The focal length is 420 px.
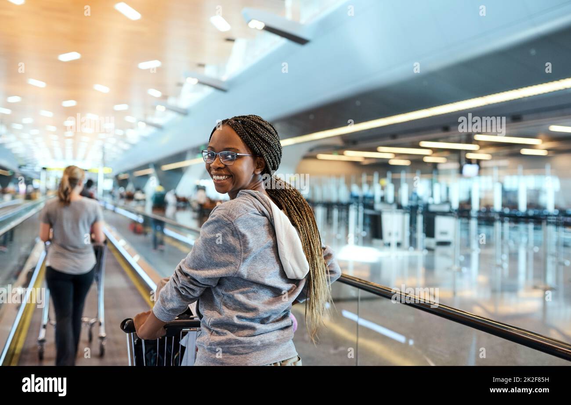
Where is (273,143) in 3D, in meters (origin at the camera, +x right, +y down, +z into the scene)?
(-0.04, -0.17, 1.25)

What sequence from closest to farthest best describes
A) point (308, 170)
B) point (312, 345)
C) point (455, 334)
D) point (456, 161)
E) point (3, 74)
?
point (455, 334) → point (312, 345) → point (3, 74) → point (456, 161) → point (308, 170)

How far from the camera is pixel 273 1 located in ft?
25.5

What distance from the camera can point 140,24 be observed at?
8.66 m

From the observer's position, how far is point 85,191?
4.52 metres

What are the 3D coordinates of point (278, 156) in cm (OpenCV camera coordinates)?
(-2, -14, 129)

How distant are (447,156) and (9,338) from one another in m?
16.4

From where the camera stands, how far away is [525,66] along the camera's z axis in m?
5.22

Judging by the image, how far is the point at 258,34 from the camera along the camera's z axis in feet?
32.2

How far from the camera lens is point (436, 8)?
5.38 m

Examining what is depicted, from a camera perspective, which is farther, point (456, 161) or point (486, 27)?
point (456, 161)

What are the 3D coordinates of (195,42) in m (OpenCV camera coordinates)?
(-2.14, -3.82, 10.12)

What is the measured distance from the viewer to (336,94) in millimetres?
7957

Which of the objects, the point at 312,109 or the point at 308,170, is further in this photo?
the point at 308,170

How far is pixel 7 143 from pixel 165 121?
896 cm

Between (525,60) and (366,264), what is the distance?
4.80 m

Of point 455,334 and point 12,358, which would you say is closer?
point 455,334

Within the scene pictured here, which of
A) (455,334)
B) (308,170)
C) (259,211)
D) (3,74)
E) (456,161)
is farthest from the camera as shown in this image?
(308,170)

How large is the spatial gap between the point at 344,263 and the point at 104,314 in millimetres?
4524

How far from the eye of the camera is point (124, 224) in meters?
10.5

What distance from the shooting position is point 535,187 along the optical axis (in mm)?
15039

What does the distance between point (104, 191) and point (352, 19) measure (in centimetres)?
2443

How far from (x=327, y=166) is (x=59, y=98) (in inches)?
537
